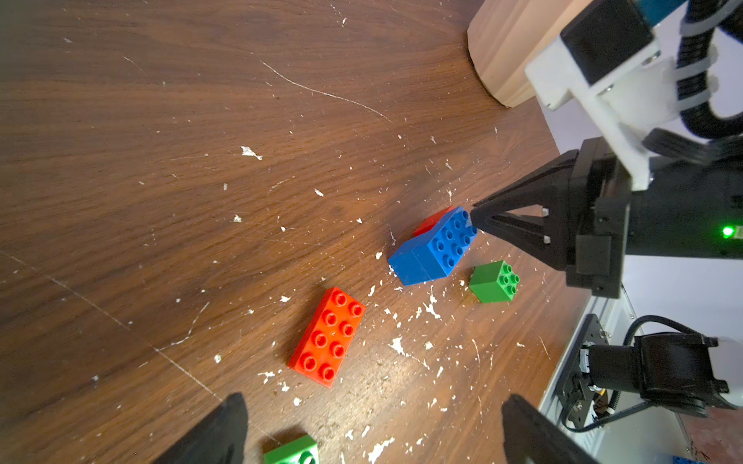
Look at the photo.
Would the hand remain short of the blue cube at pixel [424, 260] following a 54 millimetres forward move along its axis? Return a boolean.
True

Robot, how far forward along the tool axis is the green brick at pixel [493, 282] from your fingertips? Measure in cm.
17.6 centimetres.

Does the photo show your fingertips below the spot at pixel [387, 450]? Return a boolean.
False.

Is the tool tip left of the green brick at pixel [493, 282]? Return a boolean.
True

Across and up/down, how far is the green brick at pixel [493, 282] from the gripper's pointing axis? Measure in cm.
Right 13.4 centimetres and down 7.5 centimetres.

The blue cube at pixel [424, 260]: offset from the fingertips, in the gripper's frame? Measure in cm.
Right 4.6 centimetres, down 2.5 centimetres and forward 13.4 centimetres.

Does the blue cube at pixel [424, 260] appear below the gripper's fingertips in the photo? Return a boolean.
False.

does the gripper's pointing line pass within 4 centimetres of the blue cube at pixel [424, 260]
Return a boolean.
False

